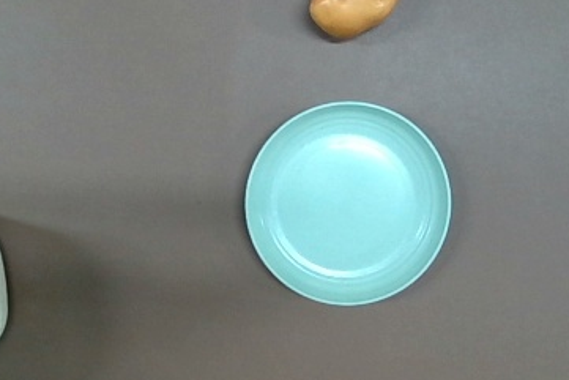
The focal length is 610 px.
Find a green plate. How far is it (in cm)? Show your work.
Position in the image: (349, 204)
Endpoints: (245, 203), (451, 203)
Size in the image = 451 − 245 = 206 px
Physical size ≈ 19.8 cm
Depth = focal length × physical size / size in the image = 610 × 19.8 / 206 = 58.6 cm
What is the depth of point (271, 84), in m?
0.592
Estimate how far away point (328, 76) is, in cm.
59.0
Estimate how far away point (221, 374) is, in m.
0.634
